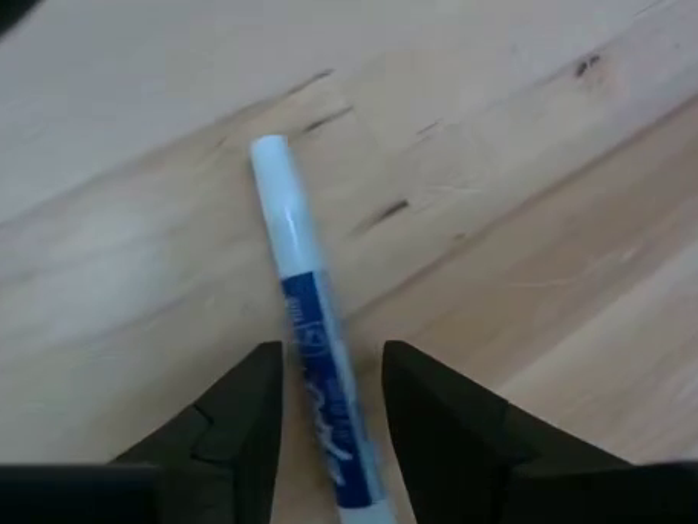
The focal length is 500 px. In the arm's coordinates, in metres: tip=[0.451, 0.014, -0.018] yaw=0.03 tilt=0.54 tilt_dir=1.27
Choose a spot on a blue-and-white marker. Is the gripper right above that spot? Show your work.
Blue-and-white marker: pixel (311, 368)
Where the gripper would land: (336, 367)
Gap right in the image: about -0.009 m
Gap up in the image: about -0.001 m
Image right, in the arm's axes = (cos(yaw), sin(yaw)) = (cos(0.03), sin(0.03)) = (1.000, 0.030)
Image up, in the arm's axes = (-sin(yaw), cos(yaw)) = (-0.030, 1.000)
Move = gap right * image right + gap up * image up = -0.009 * (1.000, 0.030) + (-0.001) * (-0.030, 1.000) = (-0.009, -0.001) m
New position = tip + move = (0.451, 0.014) + (-0.009, -0.001) = (0.442, 0.013) m
Distance to move = sqrt((-0.009)^2 + (-0.001)^2) = 0.009 m
Lined up (within 0.02 m)? 0.009 < 0.02, so yes
